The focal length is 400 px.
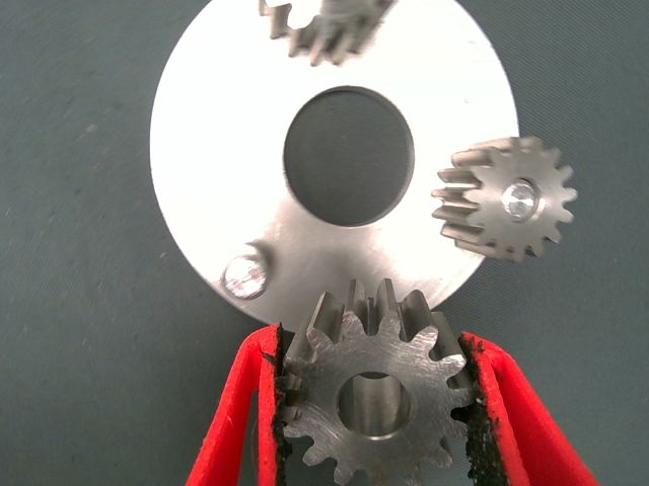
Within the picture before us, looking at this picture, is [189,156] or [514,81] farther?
[514,81]

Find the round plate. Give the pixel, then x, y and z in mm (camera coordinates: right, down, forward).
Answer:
(219, 122), at (-39, -44, 139)

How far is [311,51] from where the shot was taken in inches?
5.48

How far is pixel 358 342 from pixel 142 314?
0.107m

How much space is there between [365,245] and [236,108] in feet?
0.227

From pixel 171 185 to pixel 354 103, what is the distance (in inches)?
2.93

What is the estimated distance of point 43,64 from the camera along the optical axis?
0.132 m

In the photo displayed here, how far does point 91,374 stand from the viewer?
0.496 ft

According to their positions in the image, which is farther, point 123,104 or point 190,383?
point 190,383

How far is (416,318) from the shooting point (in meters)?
0.083

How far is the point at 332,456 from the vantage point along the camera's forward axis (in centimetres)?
8.2

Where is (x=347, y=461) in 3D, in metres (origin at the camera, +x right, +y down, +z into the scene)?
(0.003, 0.045, 0.082)

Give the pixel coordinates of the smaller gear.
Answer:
(371, 396)

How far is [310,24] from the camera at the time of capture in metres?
0.126

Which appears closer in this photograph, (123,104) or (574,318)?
(123,104)

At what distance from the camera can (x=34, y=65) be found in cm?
13.2

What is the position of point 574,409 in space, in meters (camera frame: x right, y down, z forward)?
(0.124, 0.083, 0.199)

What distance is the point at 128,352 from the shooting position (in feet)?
0.500

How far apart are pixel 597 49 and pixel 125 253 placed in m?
0.212
